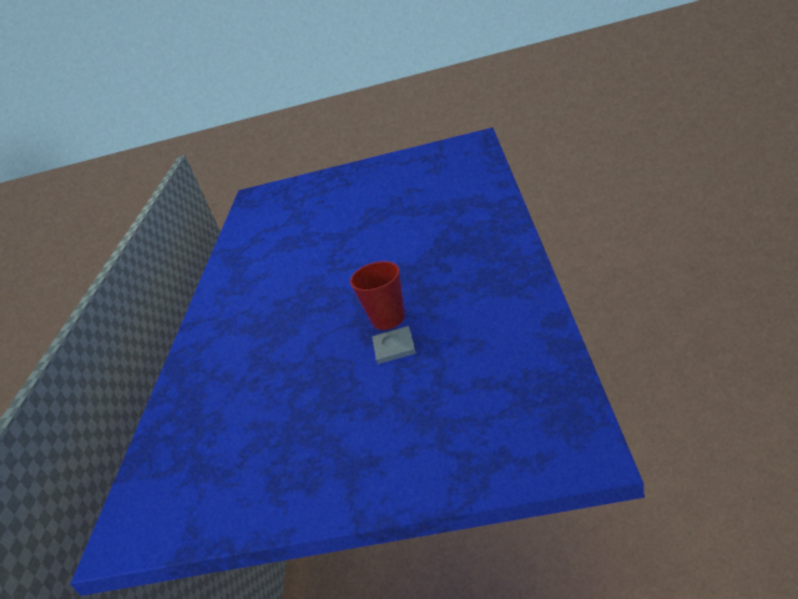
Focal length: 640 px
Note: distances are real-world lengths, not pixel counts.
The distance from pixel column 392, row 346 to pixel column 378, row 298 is 0.08 metres.
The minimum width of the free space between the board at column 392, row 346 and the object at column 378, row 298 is 0.02 metres.
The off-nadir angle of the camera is 56°.
